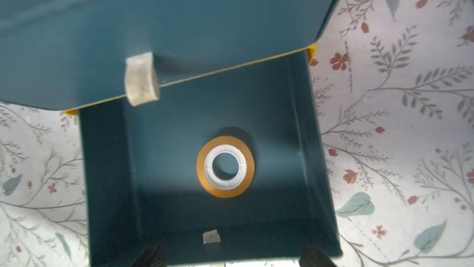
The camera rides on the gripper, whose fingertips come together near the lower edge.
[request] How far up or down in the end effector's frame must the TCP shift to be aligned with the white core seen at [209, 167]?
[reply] 2.8 cm down
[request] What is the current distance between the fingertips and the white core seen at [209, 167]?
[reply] approximately 11.7 cm
